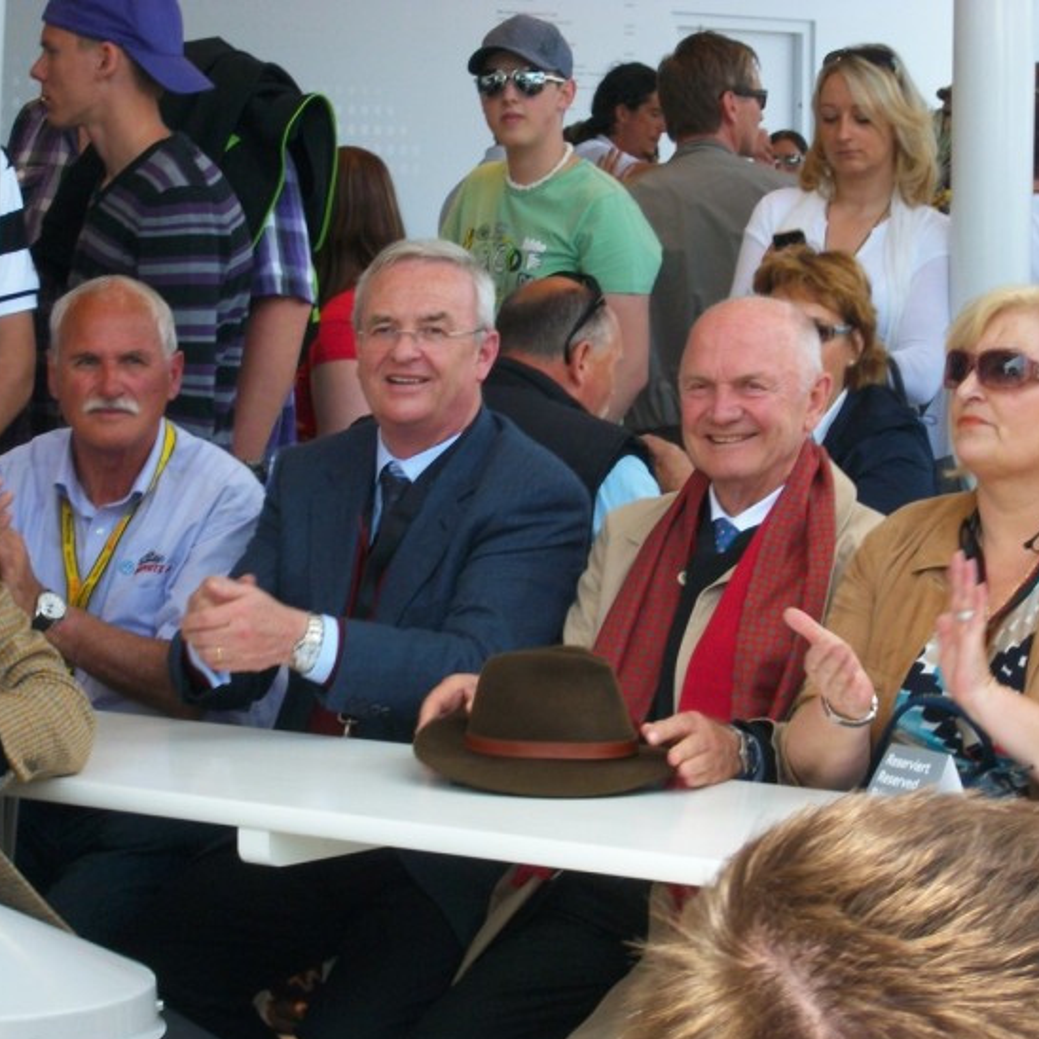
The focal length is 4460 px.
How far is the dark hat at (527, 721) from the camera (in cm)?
519.0
